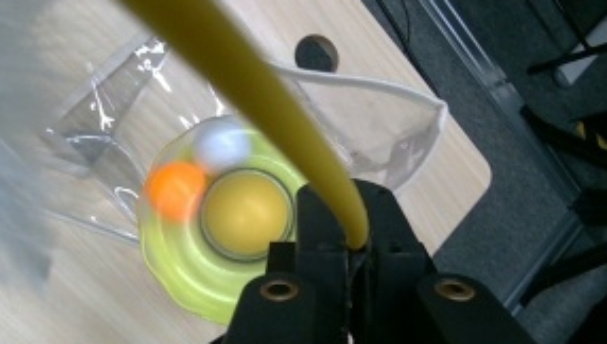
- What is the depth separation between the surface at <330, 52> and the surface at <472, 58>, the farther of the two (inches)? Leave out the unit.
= 33.3
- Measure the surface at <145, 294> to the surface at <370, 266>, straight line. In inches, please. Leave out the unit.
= 15.1
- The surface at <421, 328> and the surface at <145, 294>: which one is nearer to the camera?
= surface at <421, 328>
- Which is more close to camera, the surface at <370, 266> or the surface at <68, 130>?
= surface at <370, 266>
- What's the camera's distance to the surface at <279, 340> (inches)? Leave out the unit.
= 2.4
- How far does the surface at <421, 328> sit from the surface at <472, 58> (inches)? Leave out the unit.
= 55.7
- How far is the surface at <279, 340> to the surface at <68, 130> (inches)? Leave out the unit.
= 16.1
